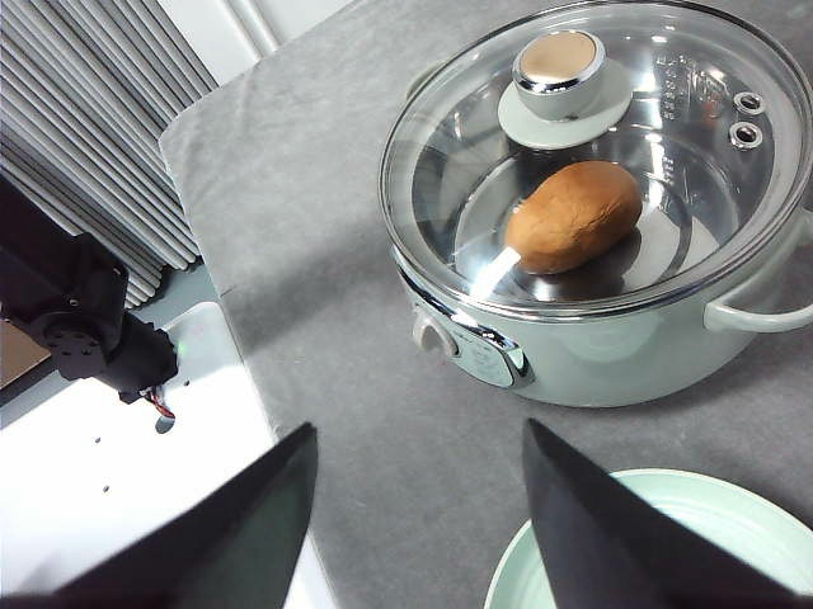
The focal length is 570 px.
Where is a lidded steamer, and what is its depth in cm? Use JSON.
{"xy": [597, 254], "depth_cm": 38.2}
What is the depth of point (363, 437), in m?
0.435
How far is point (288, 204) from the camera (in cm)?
59.7
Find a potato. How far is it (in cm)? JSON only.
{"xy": [574, 216], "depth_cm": 35.4}
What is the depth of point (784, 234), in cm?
27.6
